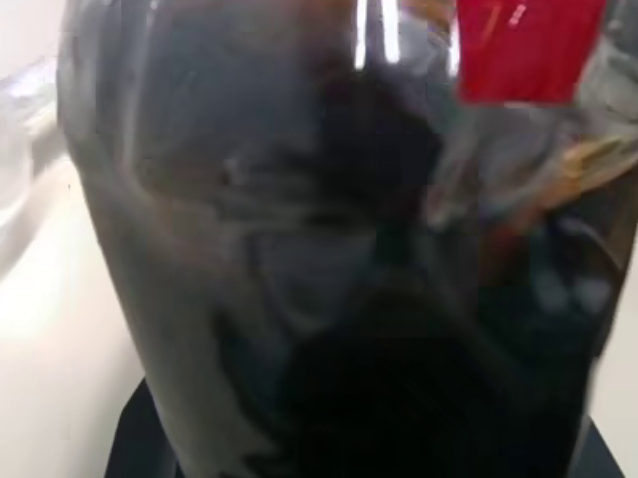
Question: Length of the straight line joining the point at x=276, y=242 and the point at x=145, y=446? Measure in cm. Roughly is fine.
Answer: 3 cm

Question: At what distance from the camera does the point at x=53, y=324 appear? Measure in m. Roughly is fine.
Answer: 0.18 m

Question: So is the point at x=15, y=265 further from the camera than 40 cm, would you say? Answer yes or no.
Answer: No

